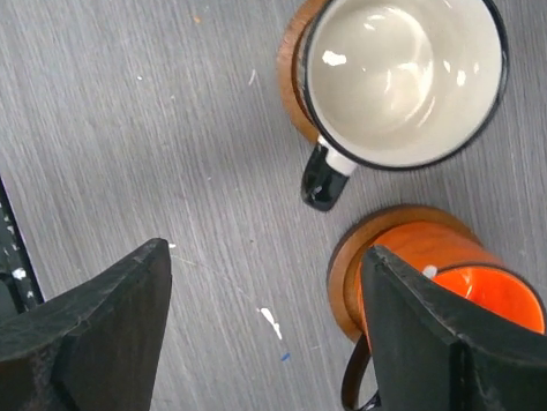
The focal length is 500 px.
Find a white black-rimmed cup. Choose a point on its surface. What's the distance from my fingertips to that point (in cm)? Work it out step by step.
Where the fingertips would meet: pixel (264, 255), depth ≈ 14.9 cm
White black-rimmed cup: pixel (403, 61), depth ≈ 28.5 cm
Ahead = object depth − fingertip depth = 28.5 − 14.9 = 13.6 cm
Right of the fingertips ≈ 7.7 cm
Down from the fingertips ≈ -9.4 cm
Total distance = √(ahead² + right² + down²) = √(13.6² + 7.7² + (-9.4)²) = 18.2 cm
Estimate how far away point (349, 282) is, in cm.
32.6
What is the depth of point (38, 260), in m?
0.34
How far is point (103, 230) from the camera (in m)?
0.34
